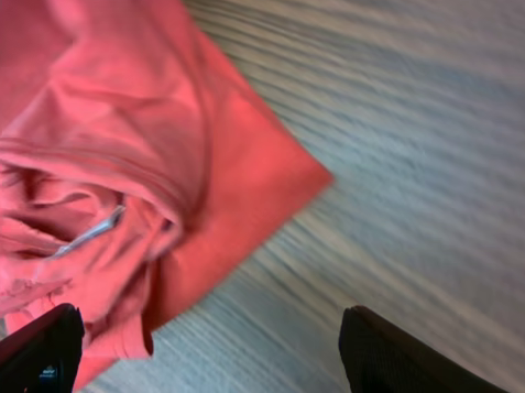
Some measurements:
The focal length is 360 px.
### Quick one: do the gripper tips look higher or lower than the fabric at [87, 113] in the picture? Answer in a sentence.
In the picture, the gripper tips appear lower than the fabric at [87, 113].

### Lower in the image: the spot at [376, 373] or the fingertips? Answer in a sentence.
The spot at [376, 373] is lower in the image.

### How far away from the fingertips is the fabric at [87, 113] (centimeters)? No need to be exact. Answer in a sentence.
The fabric at [87, 113] lies roughly 12 cm from the fingertips.

